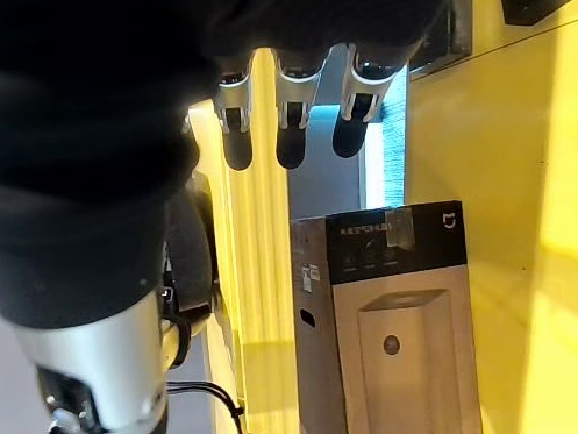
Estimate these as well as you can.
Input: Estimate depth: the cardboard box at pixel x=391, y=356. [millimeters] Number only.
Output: 568
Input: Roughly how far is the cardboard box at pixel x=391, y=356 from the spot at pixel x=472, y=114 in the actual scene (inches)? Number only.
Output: 16.9
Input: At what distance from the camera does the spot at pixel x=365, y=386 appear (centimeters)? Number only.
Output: 55.6
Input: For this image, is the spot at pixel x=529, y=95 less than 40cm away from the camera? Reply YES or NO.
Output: NO
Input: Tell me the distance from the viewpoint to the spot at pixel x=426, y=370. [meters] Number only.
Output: 0.590
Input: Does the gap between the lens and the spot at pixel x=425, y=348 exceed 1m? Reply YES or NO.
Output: NO
